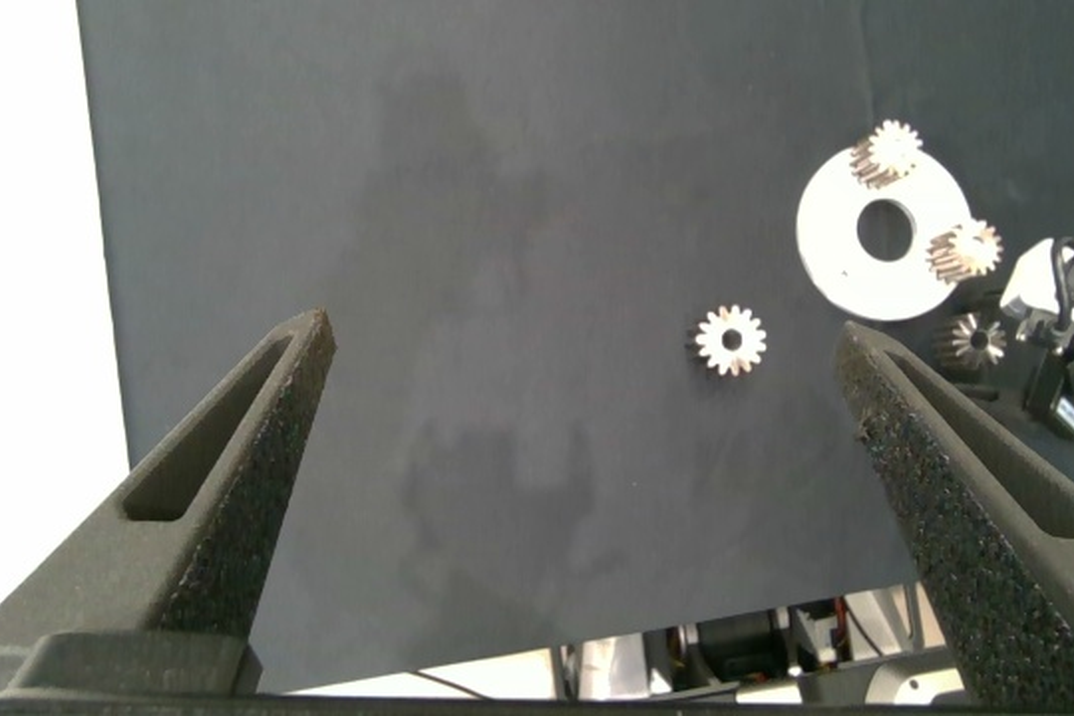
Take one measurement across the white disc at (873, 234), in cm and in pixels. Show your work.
True size ≈ 10.9 cm
Endpoints: (797, 232), (933, 236)
Size in pixels = √((933 - 797)² + (236 - 232)²) = 136 px
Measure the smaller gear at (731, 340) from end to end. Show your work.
True size ≈ 5.0 cm
Endpoints: (695, 340), (764, 340)
Size in pixels = 764 - 695 = 69 px
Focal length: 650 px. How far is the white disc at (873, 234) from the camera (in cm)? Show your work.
Depth = focal length · true size / size in pixels = 650 · 10.9 / 136 = 52.1 cm
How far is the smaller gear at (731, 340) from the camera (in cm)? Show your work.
Depth = focal length · true size / size in pixels = 650 · 5.0 / 69 = 47.1 cm
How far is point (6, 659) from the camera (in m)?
0.063
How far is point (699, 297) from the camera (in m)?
0.493
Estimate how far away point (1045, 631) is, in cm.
7.2
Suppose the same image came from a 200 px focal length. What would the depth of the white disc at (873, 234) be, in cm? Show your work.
Depth = focal length · true size / size in pixels = 200 · 10.9 / 136 = 16.0 cm
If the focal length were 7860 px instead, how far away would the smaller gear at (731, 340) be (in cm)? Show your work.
Depth = focal length · true size / size in pixels = 7860 · 5.0 / 69 = 569.6 cm
